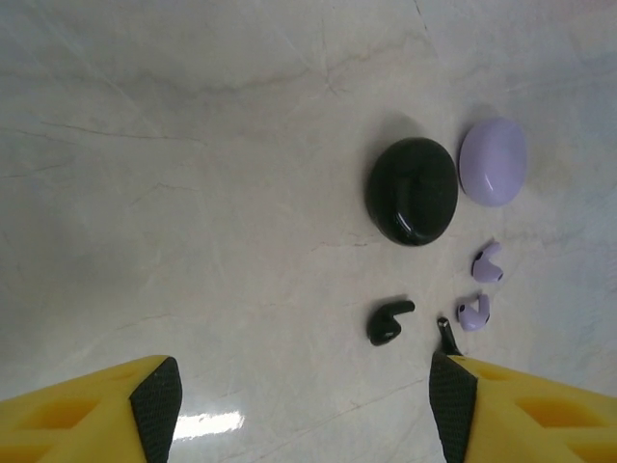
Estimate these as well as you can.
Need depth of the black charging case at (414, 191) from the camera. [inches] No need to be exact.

~6 inches

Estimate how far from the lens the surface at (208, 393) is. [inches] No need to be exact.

~5 inches

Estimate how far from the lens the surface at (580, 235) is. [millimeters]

~341 millimeters

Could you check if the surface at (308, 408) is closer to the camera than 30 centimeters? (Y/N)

Y

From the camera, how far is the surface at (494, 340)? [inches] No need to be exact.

~10 inches

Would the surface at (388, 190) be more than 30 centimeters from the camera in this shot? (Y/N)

N

